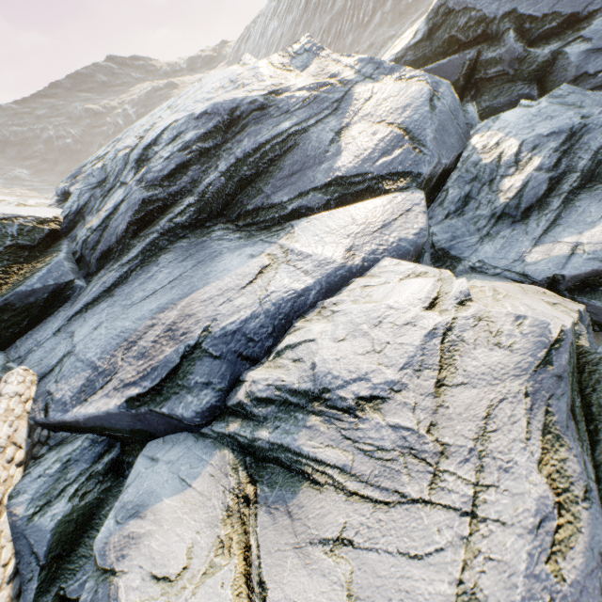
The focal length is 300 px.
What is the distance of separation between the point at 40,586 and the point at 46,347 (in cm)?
538

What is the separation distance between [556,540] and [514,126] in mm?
10093

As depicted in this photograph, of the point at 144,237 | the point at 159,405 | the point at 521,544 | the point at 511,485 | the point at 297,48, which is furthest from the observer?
the point at 297,48

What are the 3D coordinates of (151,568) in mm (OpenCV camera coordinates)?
(-1844, 3310, 3723)

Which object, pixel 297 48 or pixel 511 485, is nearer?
pixel 511 485

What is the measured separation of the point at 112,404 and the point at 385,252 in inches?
223

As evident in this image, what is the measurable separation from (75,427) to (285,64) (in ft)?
45.8

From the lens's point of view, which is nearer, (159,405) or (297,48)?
(159,405)

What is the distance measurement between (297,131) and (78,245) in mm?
8085

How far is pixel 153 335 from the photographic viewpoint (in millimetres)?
6238

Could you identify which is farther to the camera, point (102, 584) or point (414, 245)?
point (414, 245)

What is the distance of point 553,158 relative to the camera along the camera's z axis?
7312 mm

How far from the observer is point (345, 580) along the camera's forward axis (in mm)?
2676

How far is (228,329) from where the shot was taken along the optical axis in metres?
5.77

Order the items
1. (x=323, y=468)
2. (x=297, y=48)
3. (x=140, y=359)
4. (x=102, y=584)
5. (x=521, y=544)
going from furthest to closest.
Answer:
(x=297, y=48), (x=140, y=359), (x=102, y=584), (x=323, y=468), (x=521, y=544)

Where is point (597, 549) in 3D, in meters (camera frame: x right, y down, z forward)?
(2.12, 1.78, 2.15)

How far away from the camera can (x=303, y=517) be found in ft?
10.8

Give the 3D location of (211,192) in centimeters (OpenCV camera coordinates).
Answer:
(-271, -328, 909)

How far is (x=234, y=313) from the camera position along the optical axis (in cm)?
587

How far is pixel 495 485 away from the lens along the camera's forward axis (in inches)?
98.8

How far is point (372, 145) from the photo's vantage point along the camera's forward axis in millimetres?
8344

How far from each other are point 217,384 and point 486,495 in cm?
415

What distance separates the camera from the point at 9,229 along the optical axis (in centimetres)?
992
